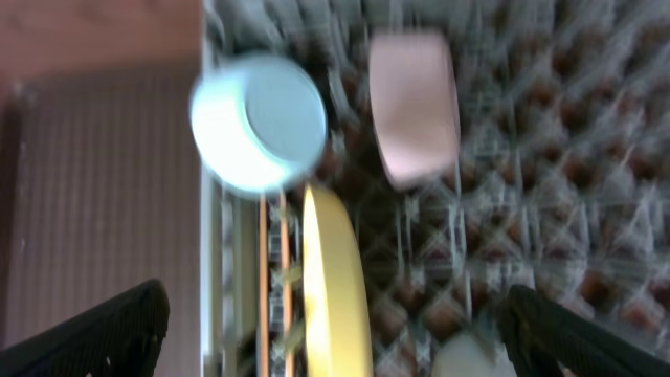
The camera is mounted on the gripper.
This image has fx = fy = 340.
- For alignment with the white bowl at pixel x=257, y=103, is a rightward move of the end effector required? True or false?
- false
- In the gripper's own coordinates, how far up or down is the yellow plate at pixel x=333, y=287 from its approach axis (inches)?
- down: 1.5 in
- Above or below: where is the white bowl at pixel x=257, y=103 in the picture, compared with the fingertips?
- above
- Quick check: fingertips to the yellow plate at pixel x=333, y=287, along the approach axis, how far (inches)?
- 2.1 in
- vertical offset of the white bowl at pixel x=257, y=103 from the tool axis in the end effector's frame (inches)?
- up: 0.9 in
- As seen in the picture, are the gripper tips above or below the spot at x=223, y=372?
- above
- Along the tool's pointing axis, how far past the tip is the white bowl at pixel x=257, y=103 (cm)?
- 18.6 cm
